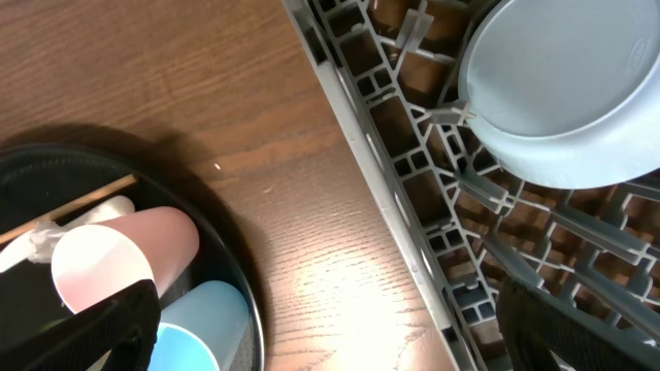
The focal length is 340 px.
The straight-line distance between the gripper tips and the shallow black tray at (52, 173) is 33.4 cm.
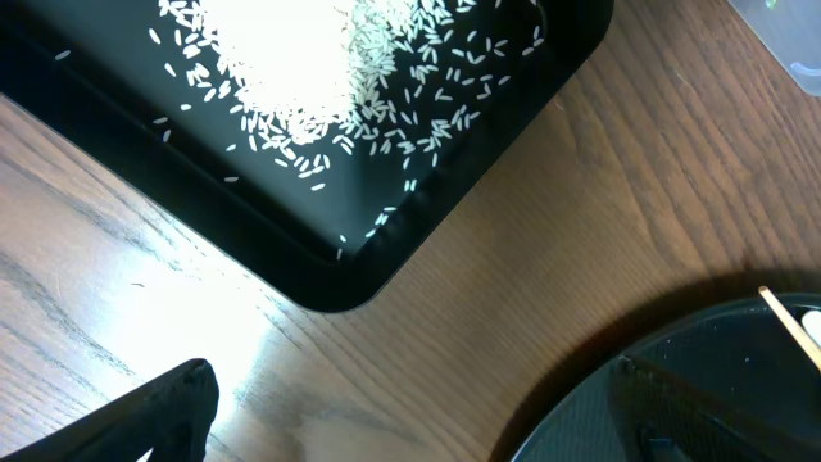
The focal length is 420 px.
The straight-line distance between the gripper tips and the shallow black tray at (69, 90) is 18.7 cm.
